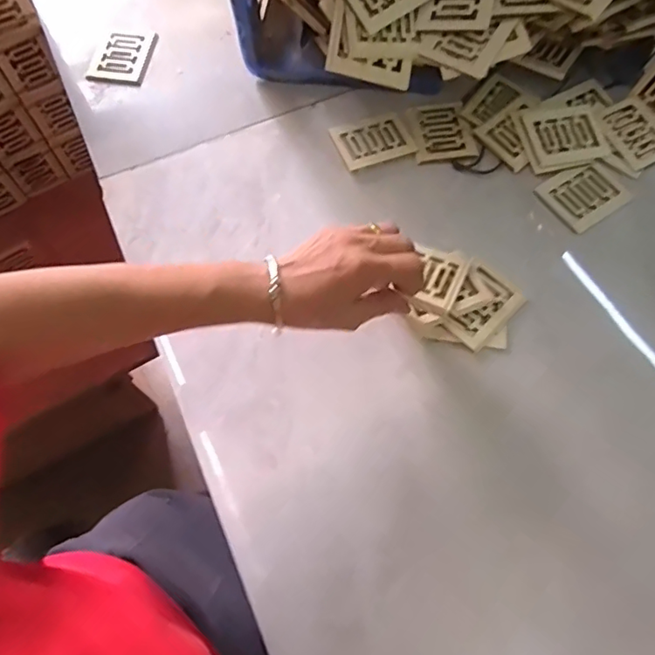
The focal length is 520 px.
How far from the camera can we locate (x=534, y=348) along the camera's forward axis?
47.3cm

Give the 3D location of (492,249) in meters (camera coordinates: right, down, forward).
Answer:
(0.165, -0.078, 0.521)

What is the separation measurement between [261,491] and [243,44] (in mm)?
463

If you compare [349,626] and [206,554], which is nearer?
[349,626]

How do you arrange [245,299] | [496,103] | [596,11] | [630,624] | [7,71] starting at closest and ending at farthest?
[245,299] → [630,624] → [596,11] → [496,103] → [7,71]

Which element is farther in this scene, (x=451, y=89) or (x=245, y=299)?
(x=451, y=89)

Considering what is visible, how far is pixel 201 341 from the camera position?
0.466 metres

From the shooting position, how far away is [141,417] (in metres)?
1.094

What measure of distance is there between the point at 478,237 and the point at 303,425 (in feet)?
0.844

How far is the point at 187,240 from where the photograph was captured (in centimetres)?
52.4

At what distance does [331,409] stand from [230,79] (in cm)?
40.0

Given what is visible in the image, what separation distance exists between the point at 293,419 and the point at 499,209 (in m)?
0.302

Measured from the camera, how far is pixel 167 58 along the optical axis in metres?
0.608

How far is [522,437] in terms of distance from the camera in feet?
1.437

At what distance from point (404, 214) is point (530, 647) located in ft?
1.284

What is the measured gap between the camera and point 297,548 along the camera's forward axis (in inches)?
16.24

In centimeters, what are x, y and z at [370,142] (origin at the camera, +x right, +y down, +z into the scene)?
(4.7, -19.9, 56.4)

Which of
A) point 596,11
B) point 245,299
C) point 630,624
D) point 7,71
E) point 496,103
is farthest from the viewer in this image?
point 7,71

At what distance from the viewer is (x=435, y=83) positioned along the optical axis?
598mm

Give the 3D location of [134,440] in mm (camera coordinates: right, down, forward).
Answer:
(-406, 237, 1096)

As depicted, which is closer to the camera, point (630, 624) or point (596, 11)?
point (630, 624)

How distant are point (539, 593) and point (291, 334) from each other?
0.291 m

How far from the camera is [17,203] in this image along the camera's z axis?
0.807 meters
